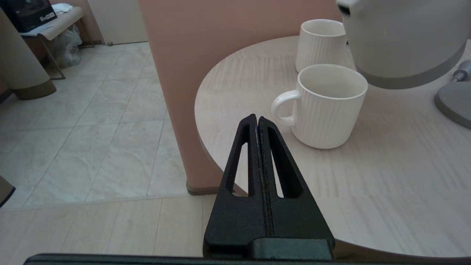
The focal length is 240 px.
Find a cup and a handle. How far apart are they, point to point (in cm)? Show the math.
Cup: at (318, 126), depth ≈ 31.7 cm
Handle: at (291, 95), depth ≈ 31.7 cm
Offset across the image ≈ 5.4 cm
Depth offset = 31.7 - 31.7 = 0.0 cm
Total distance = √(offset across the image² + depth offset²) = √(5.4² + 0.0²) = 5.4 cm
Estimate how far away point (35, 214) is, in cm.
103.6
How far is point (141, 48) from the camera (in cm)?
217.1
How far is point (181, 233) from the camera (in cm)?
96.5
